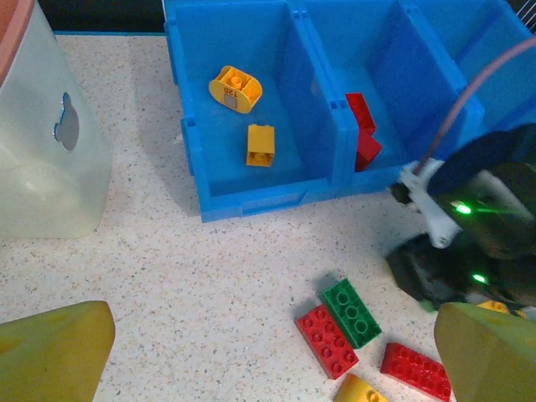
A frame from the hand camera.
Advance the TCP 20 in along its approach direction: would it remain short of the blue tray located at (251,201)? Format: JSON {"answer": false}
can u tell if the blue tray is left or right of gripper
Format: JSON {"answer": "left"}
